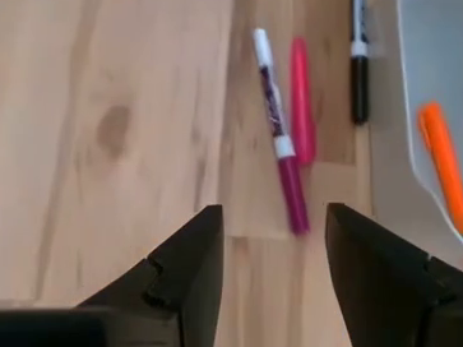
Tell me how far the end effector's fingertips are from the orange marker at (445, 169). Answer in a sentence. -> It's 19.5 cm.
What is the separation between the fingertips and the magenta marker at (279, 138)? Tell me briefly. -> 14.5 cm from the fingertips.
